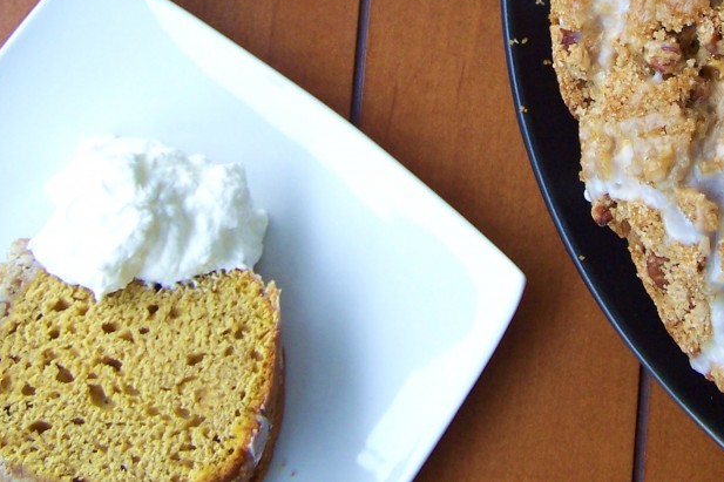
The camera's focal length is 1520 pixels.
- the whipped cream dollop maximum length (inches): 2.5
